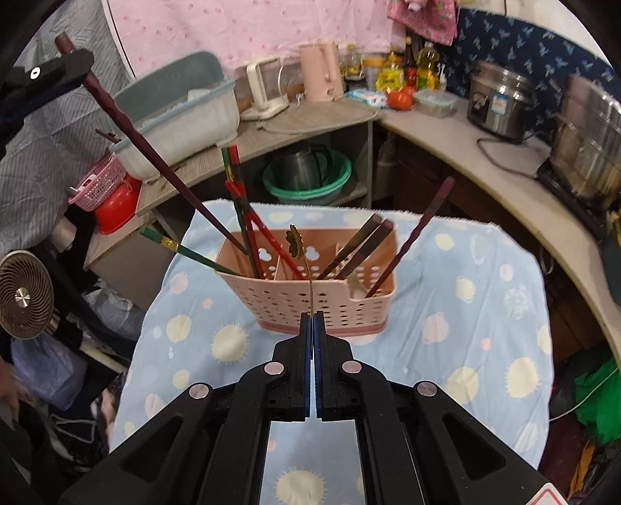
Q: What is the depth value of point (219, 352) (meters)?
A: 0.327 meters
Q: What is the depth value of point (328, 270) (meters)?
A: 0.222 meters
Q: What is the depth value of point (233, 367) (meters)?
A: 0.312 meters
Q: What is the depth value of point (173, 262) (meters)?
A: 0.443 meters
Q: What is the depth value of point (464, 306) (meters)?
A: 0.302 meters
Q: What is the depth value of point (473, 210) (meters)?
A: 0.586 meters
